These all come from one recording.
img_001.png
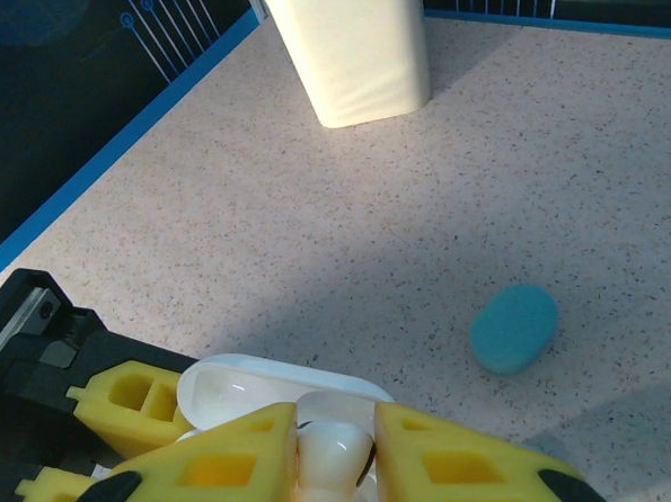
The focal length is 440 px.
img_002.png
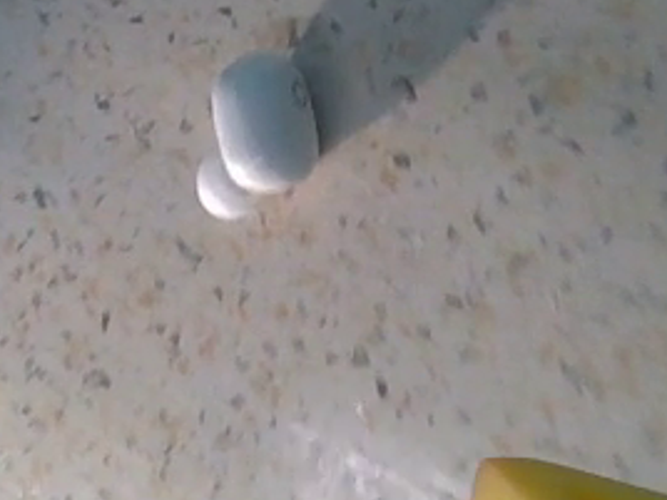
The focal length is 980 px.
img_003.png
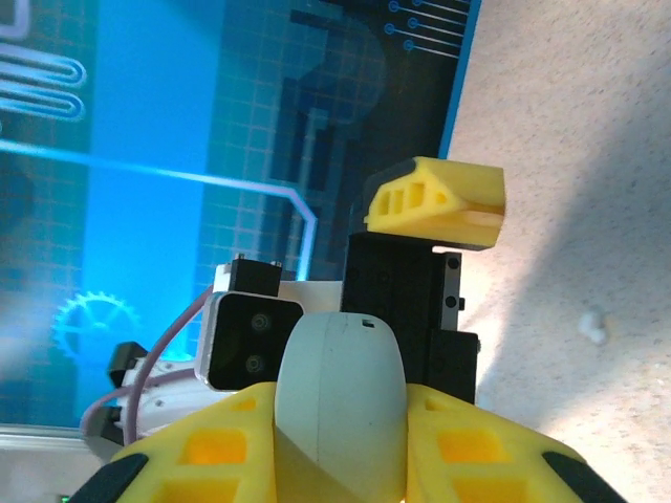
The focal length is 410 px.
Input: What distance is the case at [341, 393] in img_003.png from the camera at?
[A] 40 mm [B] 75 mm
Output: B
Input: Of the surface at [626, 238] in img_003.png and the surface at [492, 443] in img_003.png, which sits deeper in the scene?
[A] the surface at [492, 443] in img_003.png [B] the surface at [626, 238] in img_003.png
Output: B
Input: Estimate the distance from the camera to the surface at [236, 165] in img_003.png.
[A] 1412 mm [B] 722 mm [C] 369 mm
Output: B
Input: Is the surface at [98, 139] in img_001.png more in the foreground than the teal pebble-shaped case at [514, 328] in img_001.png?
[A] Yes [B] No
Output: B
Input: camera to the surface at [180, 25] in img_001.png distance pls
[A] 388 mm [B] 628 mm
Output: B
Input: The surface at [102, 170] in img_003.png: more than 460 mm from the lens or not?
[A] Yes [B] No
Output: A
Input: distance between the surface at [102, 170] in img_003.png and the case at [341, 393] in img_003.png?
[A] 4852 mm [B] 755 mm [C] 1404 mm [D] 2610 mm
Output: B
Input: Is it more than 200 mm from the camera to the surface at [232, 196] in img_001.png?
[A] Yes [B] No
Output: A
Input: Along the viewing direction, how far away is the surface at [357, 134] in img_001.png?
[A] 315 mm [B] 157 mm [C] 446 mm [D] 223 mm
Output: C
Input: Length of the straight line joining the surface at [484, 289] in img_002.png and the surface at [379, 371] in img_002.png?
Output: 22 mm
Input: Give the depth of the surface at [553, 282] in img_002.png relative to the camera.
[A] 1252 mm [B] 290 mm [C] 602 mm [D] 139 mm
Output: D
